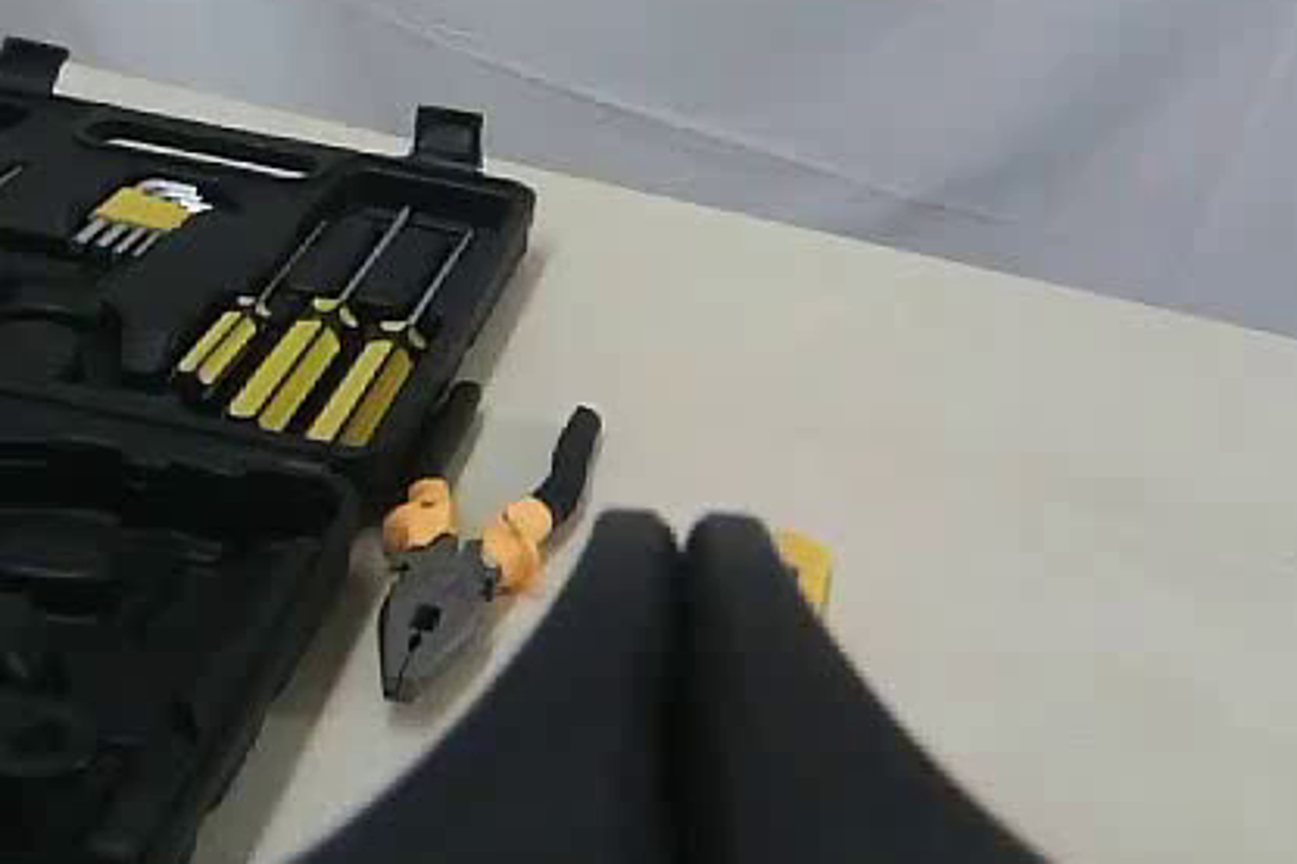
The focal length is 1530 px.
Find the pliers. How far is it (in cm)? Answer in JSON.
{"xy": [447, 575], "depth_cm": 43.0}
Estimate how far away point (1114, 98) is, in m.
0.992
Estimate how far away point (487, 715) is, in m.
0.084
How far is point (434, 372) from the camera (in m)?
0.511
